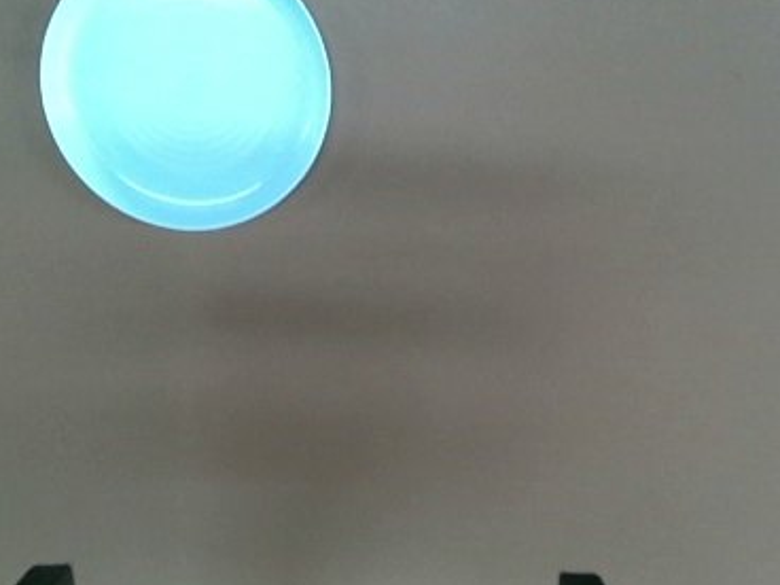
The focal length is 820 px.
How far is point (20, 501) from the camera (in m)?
0.638
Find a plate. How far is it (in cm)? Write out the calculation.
Position in the image: (183, 66)
Opposite edges: (41, 83), (329, 83)
Span in pixels = 329 - 41 = 288 px
Real span: about 18.8 cm
Depth = focal length * real span / span in pixels = 820 * 18.8 / 288 = 53.5 cm
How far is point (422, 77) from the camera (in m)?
0.559
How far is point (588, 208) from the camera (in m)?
0.597
